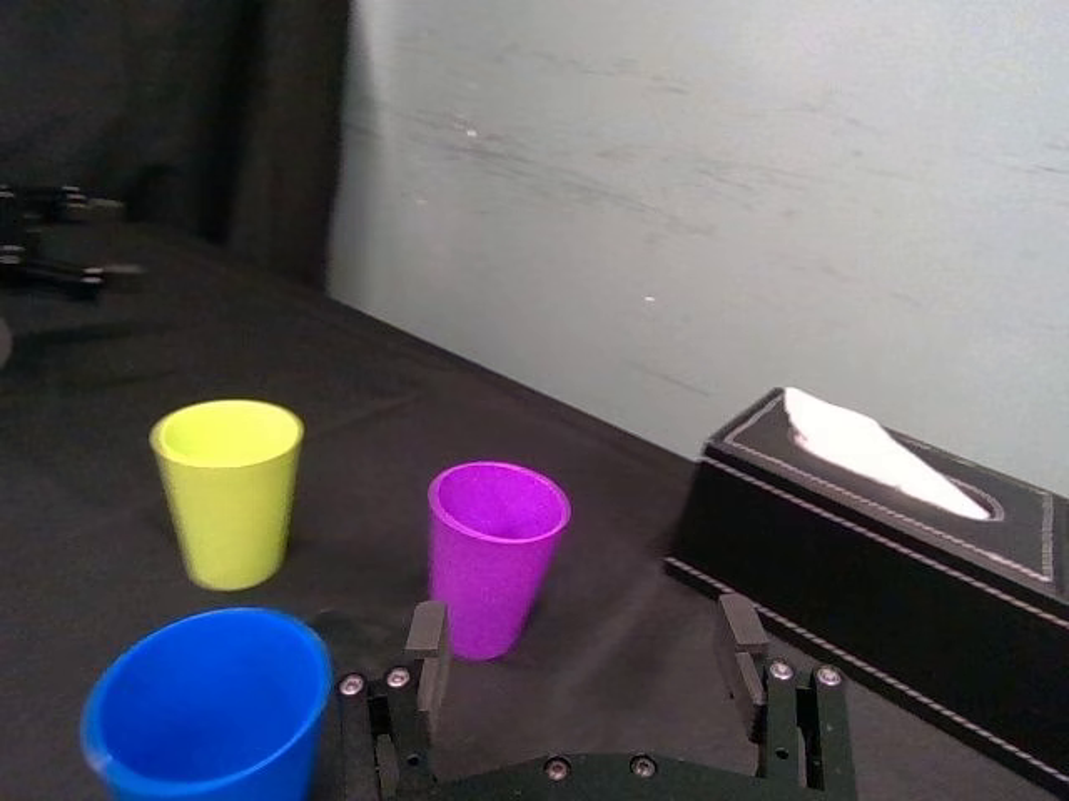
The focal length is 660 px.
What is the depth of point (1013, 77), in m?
0.553
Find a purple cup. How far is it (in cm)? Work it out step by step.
Location: (498, 516)
Edges: (499, 463), (499, 654)
Size in pixels = 654 − 463 = 191 px
Physical size ≈ 9.4 cm
Distance = focal length × physical size / size in pixels = 660 × 9.4 / 191 = 32.5 cm
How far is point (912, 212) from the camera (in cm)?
62.1
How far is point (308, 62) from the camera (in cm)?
85.8
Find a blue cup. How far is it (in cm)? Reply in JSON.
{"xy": [206, 713], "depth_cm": 22.8}
